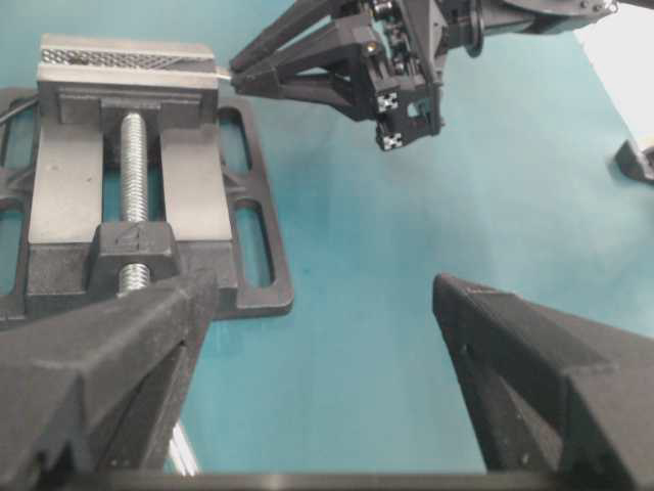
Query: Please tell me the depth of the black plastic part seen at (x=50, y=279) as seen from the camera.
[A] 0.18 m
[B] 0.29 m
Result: B
